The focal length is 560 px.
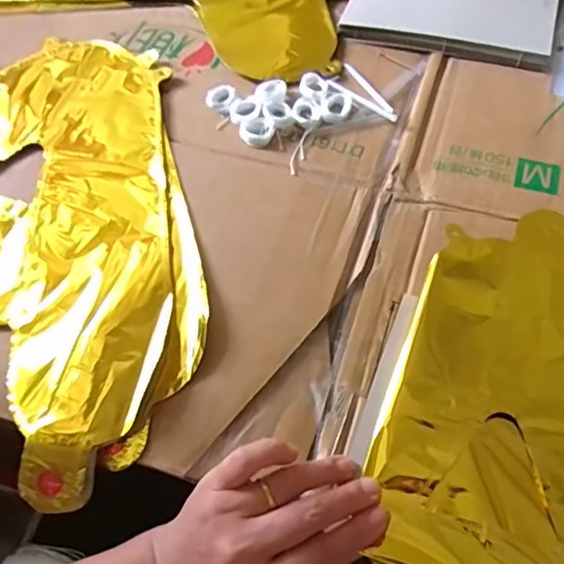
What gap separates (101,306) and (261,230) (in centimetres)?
12.6

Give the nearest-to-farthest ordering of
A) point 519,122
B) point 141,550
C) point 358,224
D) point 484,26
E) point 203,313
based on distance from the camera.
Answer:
point 141,550
point 203,313
point 358,224
point 519,122
point 484,26

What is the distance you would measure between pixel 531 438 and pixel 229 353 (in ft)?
0.645

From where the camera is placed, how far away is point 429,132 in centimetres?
46.8

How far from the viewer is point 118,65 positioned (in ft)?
1.774

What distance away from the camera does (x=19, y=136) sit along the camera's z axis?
0.502 metres

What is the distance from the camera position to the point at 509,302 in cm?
36.1

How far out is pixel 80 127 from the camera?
1.665ft

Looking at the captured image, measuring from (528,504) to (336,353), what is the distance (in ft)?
0.481

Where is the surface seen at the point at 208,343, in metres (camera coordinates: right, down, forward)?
(-0.048, 0.041, 0.373)

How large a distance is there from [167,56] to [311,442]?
1.311ft

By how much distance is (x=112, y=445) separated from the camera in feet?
1.130

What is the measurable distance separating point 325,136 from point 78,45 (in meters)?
0.270

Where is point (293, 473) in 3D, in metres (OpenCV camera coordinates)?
(0.007, 0.105, 0.299)

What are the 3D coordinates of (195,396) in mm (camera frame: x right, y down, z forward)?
(-54, 73, 356)

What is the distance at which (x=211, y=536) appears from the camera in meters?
0.283

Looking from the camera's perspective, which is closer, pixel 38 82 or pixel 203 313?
pixel 203 313

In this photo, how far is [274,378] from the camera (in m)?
0.359

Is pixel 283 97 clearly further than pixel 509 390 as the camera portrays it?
Yes

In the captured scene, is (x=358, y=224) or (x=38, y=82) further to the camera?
(x=38, y=82)

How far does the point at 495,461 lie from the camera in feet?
1.033

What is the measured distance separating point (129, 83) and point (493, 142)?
0.324 meters

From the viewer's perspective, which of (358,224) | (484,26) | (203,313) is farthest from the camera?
(484,26)
